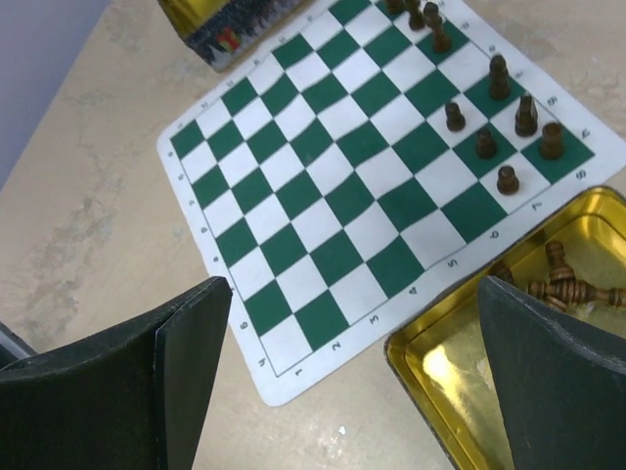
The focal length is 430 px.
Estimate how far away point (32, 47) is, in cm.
57.0
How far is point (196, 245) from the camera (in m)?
0.42
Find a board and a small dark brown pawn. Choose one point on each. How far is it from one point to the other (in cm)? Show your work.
Board: at (347, 211), depth ≈ 36.4 cm
Small dark brown pawn: at (552, 149), depth ≈ 30.4 cm
Gap in the image plane ≈ 15.4 cm
Depth gap = 36.4 − 30.4 = 6.0 cm
Straight-line distance = √(gap in the image plane² + depth gap²) = √(15.4² + 6.0²) = 16.5 cm
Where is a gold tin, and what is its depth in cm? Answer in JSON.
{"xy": [621, 255], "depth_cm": 27.7}
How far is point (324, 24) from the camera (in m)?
0.44
